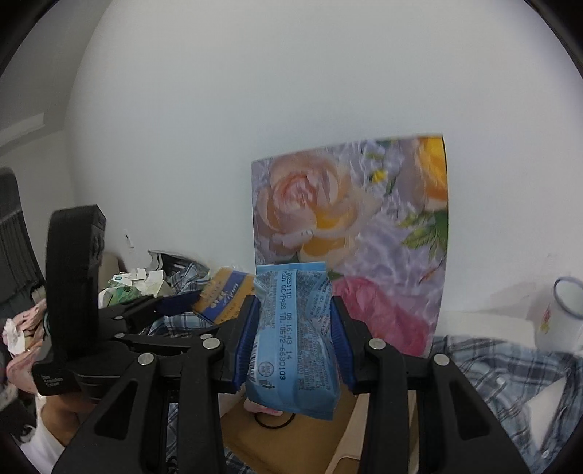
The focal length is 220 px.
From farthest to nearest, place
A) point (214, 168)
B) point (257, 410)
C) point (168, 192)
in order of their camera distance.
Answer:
point (168, 192) → point (214, 168) → point (257, 410)

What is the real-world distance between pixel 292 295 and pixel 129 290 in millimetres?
506

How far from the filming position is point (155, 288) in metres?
0.432

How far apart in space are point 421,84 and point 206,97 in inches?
15.82

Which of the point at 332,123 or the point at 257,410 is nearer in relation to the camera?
the point at 257,410

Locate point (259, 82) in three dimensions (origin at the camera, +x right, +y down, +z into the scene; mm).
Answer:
(-54, -280, 314)

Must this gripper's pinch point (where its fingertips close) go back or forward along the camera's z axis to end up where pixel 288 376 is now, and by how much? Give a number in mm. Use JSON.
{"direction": "back", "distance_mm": 58}

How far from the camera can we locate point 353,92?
262mm

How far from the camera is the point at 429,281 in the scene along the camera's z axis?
23.0 centimetres

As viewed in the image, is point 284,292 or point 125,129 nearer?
point 284,292

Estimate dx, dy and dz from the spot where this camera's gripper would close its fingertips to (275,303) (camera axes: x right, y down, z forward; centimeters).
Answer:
(-0.8, -1.0, -3.3)

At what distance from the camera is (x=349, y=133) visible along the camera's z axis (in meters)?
0.292

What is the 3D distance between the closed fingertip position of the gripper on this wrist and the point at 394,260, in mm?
177

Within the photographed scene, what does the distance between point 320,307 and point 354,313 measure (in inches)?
8.45

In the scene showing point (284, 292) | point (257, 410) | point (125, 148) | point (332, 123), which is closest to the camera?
point (284, 292)

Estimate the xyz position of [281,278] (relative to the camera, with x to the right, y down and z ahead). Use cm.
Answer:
(-0.5, 1.7, 10.6)

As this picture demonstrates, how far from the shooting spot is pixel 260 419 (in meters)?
0.216

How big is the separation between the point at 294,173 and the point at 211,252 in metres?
0.331

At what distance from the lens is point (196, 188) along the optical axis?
0.481 meters

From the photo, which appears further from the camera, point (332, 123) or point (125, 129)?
point (125, 129)

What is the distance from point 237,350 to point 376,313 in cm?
24.7

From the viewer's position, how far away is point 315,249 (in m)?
0.314

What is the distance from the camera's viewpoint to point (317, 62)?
261 mm

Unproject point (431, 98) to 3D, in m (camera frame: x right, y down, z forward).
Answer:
(0.194, -0.200, 0.215)

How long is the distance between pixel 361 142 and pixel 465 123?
0.536 ft

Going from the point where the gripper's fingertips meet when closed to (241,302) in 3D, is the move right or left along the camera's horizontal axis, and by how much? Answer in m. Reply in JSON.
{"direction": "left", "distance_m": 0.039}

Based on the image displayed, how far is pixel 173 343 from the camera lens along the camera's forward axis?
10.5cm
